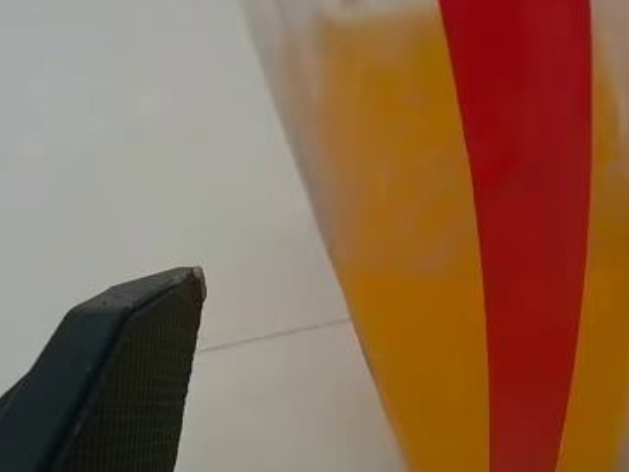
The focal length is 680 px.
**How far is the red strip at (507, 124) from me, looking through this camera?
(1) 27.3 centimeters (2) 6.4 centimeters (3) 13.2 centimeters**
2

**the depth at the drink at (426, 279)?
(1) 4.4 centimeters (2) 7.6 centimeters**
2

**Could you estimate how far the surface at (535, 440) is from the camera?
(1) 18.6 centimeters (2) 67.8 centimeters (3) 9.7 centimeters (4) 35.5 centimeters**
3

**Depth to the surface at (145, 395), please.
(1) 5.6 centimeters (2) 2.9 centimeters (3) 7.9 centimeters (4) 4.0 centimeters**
3

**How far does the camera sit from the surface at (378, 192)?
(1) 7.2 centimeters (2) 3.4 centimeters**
1

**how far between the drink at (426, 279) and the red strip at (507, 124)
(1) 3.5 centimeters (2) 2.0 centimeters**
2

